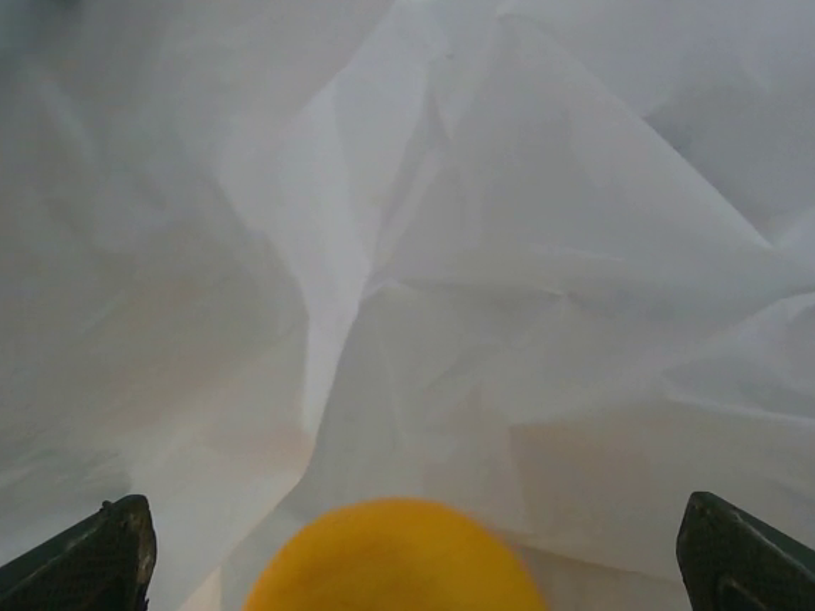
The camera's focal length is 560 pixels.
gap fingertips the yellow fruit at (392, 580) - 4 cm
